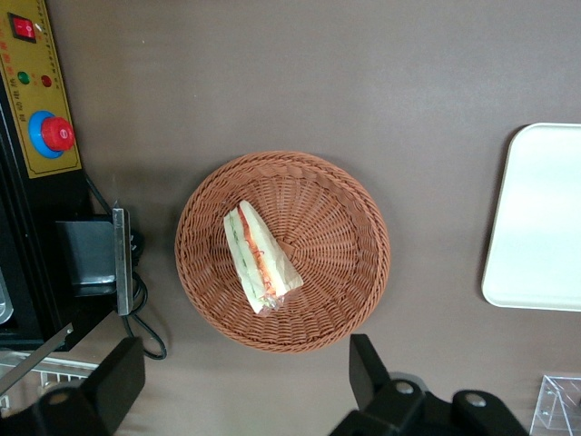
Assess if the spot at pixel [101, 180] is at a larger distance from the camera than the sandwich at pixel [258, 256]. Answer: yes
Under 100 cm from the camera, the basket at pixel [340, 236]? Answer: yes
Any idea how far the spot at pixel [65, 44] is from the spot at pixel [419, 355]? Answer: ~69.4 cm
How far is the spot at pixel [357, 191] from where the picture was taken? Answer: Somewhere near 44.4 cm.
Find the real distance, not the image one, between the sandwich at pixel [258, 256] and the basket at pixel [340, 236]. Answer: About 13.1 cm, straight-line.
